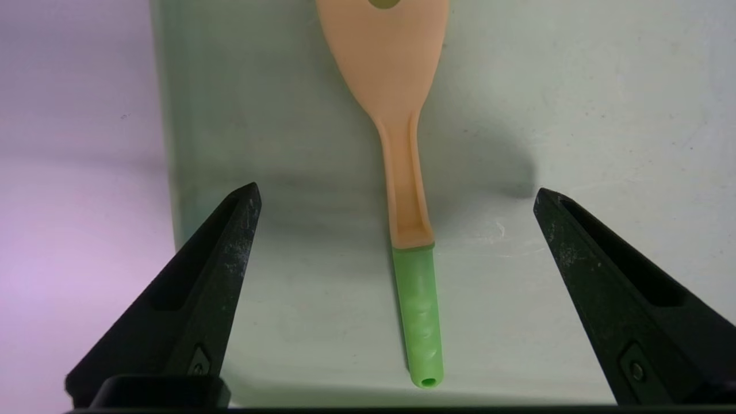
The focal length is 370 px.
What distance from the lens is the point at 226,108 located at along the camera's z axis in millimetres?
120

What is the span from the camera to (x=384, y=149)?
0.117 metres

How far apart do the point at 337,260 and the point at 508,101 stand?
0.082 m

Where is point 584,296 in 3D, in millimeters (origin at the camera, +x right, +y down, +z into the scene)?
(57, 23, 96)

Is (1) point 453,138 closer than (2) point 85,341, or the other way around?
(1) point 453,138

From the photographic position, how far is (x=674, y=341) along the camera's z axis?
0.217ft

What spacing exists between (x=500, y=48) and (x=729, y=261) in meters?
0.128

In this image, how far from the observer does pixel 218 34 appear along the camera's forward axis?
0.111 metres

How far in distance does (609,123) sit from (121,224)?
177mm

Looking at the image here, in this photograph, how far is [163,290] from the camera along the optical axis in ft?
0.259

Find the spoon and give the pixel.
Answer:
(403,172)

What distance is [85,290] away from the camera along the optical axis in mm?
146

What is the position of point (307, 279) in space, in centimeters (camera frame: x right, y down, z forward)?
(-2.3, 2.7, 14.4)

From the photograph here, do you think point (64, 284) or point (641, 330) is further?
point (64, 284)

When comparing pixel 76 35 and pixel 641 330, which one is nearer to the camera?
pixel 641 330

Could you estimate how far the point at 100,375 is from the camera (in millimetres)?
62

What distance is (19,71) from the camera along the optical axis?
4.56 inches
